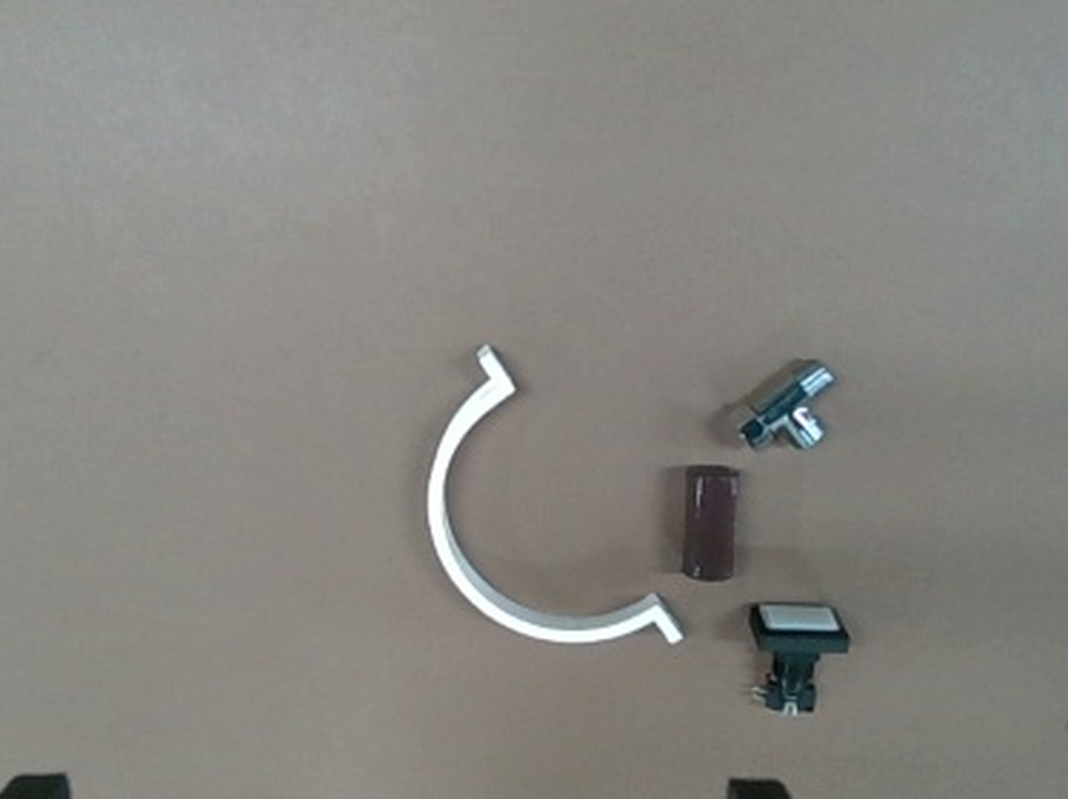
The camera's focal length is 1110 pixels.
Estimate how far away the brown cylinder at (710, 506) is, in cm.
63.3
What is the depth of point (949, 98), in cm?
59.0
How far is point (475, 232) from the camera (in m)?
0.616
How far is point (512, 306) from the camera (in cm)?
62.3
